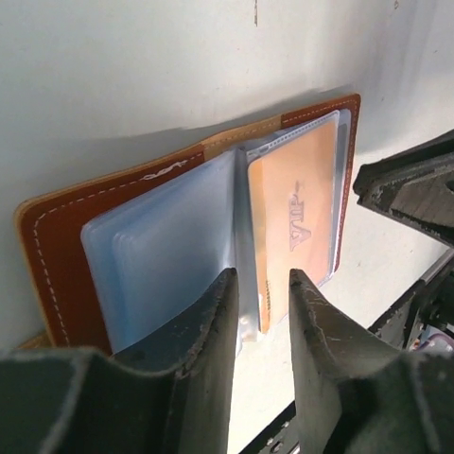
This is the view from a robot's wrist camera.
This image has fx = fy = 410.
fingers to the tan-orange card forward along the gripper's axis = 38 mm
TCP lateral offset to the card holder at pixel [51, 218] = 52 mm to the left
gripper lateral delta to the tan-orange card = 11 mm to the right
